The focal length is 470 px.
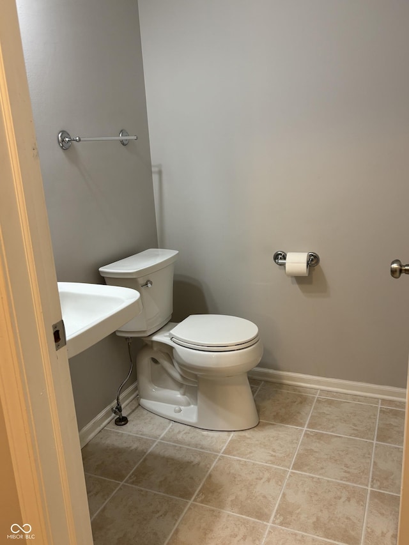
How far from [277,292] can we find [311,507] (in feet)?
3.56

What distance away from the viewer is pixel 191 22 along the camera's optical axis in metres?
2.34

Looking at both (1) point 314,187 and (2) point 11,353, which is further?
(1) point 314,187

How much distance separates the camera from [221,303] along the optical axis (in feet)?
8.70

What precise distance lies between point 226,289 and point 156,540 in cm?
133

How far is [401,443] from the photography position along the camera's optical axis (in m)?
2.05

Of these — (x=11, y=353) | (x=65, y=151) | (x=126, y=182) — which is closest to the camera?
(x=11, y=353)

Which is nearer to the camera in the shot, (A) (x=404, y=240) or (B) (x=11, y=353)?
(B) (x=11, y=353)

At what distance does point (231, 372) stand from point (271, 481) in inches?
18.6

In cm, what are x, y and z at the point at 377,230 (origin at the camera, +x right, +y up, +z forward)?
(82, 20, 221)

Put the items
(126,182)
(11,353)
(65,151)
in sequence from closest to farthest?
(11,353)
(65,151)
(126,182)

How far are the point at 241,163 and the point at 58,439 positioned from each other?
178 centimetres

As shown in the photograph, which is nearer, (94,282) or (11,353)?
(11,353)

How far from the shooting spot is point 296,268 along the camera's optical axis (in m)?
2.32

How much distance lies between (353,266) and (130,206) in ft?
3.83

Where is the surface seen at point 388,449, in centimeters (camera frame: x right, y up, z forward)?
(79, -76, 201)

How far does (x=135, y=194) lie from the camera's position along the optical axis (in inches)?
97.3

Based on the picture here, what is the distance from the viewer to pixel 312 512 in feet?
5.55

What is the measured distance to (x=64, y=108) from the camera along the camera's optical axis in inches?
76.5

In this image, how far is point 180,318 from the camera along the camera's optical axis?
279 centimetres

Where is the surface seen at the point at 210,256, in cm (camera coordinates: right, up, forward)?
(3, 9, 261)

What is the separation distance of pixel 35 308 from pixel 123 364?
1.63m

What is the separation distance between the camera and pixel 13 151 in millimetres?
791
